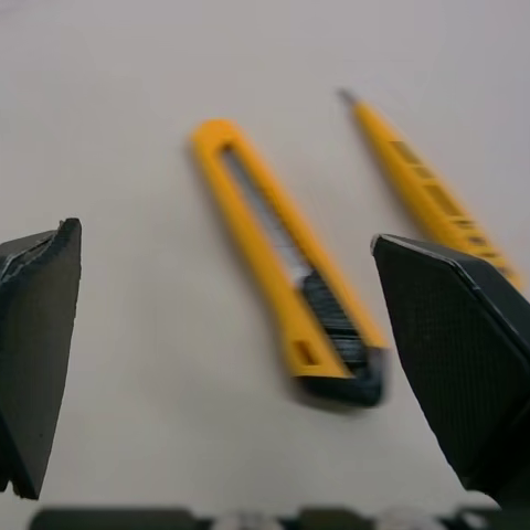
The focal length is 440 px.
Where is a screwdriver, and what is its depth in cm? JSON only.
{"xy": [443, 218], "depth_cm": 18.1}
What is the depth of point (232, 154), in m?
0.212
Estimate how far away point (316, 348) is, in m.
0.153
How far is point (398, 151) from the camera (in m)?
0.205
